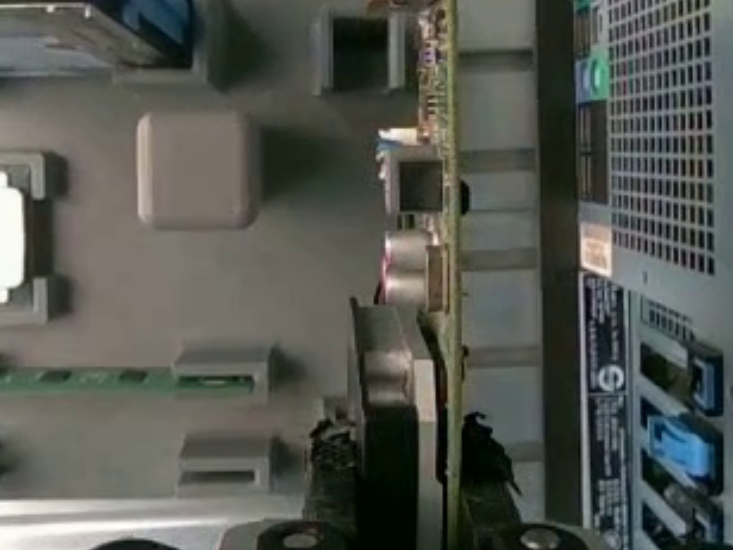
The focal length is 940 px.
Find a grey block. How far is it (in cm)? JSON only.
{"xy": [196, 158], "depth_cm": 22.9}
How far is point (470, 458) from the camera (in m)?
0.142
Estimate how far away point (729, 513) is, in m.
0.231
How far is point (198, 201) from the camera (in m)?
0.229
